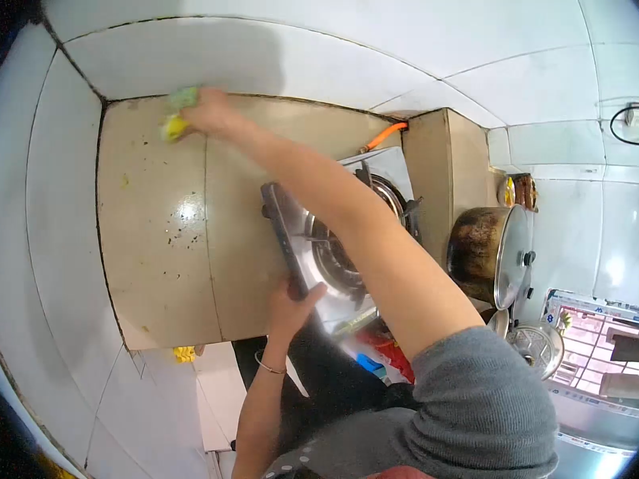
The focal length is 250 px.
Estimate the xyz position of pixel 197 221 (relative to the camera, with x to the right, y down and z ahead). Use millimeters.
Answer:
(-226, -30, 412)

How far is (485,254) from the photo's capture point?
1.262 feet

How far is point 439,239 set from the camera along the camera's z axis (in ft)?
1.642

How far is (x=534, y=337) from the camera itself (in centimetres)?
56.1

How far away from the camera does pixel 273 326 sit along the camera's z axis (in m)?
0.397

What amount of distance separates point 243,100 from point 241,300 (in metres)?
0.400

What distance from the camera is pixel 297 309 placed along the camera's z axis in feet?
1.327

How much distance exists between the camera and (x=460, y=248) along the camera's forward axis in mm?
442

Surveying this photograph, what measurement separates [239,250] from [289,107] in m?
0.304

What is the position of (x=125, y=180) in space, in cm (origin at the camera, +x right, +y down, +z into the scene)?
(-36.3, -10.4, 34.2)

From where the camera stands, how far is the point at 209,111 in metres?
0.288

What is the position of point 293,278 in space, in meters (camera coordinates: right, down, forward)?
(-0.046, 0.068, 0.423)

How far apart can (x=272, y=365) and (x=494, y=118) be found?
789 millimetres

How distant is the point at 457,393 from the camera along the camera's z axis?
0.124 metres

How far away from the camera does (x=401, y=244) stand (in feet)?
0.706
